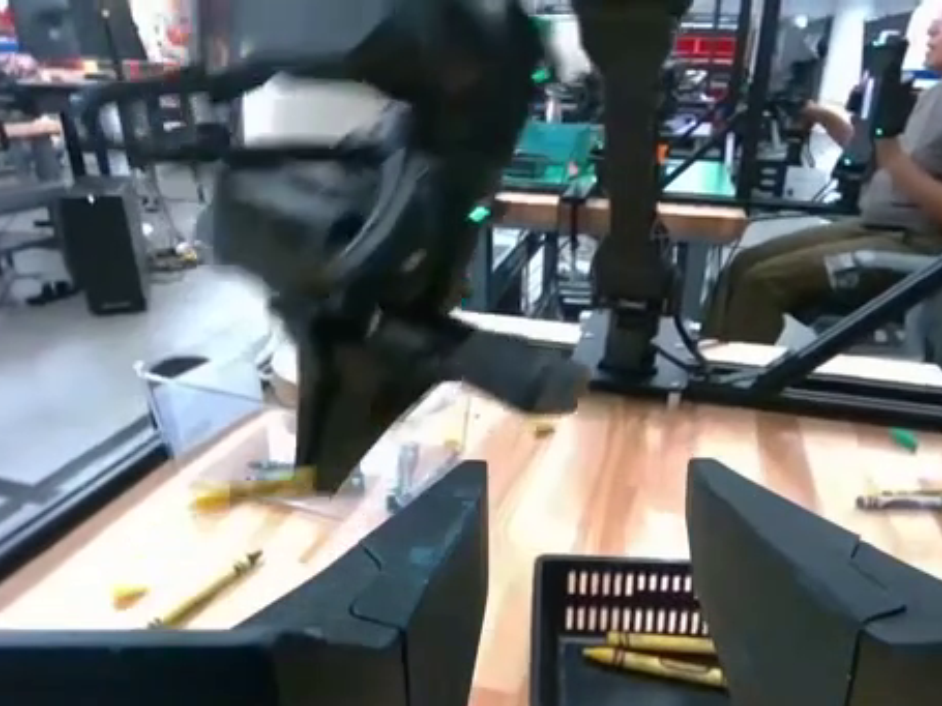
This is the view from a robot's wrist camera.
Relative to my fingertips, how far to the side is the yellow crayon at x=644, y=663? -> 54 millimeters right
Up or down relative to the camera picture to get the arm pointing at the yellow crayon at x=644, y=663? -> down
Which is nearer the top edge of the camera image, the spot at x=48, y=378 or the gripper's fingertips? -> the spot at x=48, y=378
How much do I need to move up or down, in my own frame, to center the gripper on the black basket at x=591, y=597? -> 210 millimeters down
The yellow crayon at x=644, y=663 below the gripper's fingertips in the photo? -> yes
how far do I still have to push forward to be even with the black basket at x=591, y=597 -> 243 millimeters
